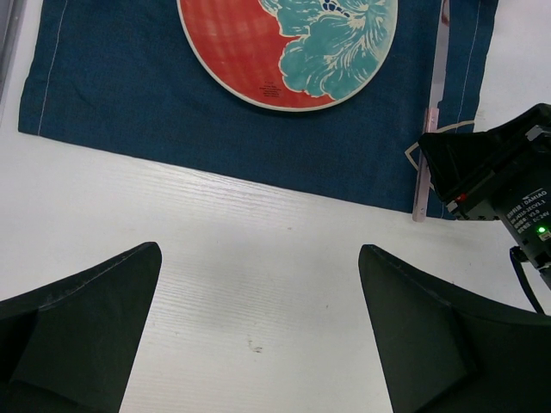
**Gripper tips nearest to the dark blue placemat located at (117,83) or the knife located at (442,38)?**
The dark blue placemat.

